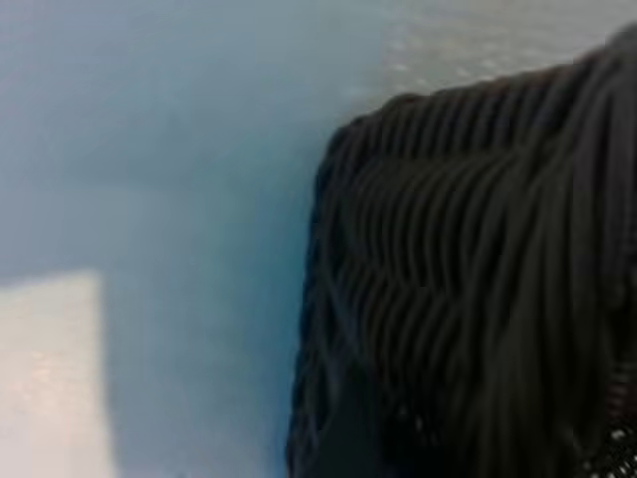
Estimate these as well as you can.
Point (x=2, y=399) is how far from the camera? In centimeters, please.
15.7 cm.
